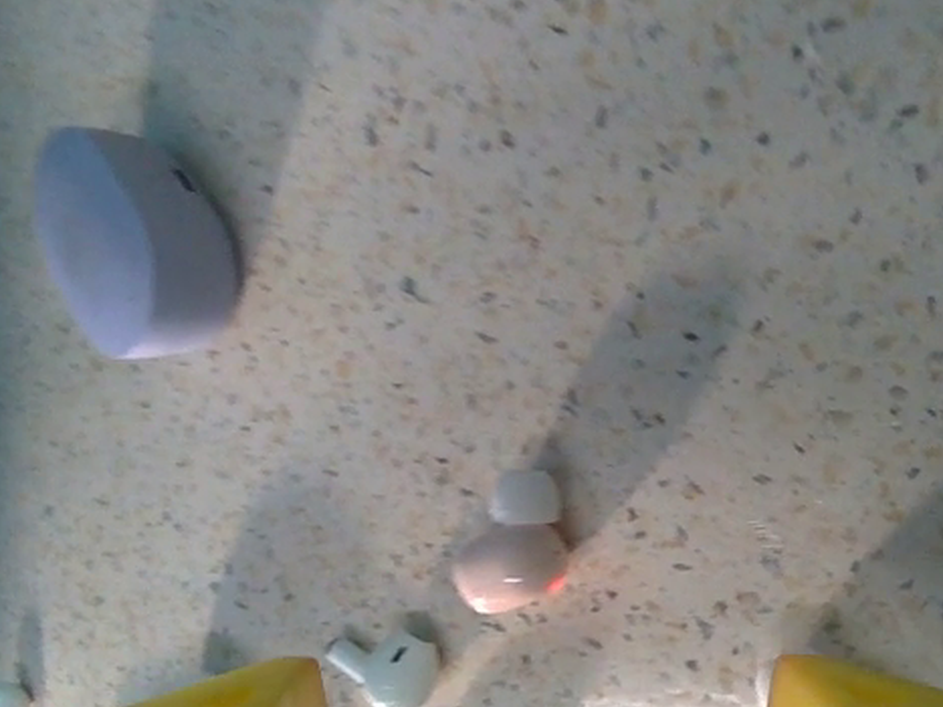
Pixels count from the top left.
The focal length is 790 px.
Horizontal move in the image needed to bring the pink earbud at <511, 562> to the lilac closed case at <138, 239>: left.
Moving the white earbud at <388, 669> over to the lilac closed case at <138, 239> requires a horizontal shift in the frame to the left.
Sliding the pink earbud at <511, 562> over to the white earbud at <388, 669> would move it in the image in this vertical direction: down.
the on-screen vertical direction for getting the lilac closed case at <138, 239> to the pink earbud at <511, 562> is down
